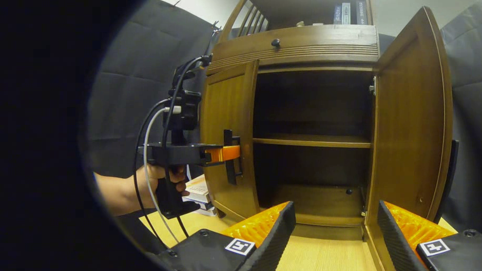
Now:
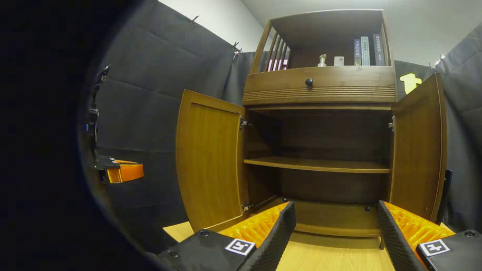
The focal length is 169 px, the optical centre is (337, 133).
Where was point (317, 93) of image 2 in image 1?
[285, 54]
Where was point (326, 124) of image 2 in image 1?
[301, 95]
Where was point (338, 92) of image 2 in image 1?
[309, 51]
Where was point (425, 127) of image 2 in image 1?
[415, 75]
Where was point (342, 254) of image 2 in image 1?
[319, 246]
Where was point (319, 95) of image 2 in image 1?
[287, 55]
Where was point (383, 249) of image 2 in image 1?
[368, 243]
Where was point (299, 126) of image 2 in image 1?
[272, 99]
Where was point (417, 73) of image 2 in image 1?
hidden
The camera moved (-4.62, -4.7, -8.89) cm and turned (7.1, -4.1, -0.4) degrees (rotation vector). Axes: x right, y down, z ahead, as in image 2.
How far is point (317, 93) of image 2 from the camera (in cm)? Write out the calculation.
In image 1: (285, 54)
Lens distortion: too large to triangulate
Estimated depth ~ 51.1 cm
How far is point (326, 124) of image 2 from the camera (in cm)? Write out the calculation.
In image 1: (301, 95)
Lens distortion: too large to triangulate
Estimated depth ~ 80.7 cm
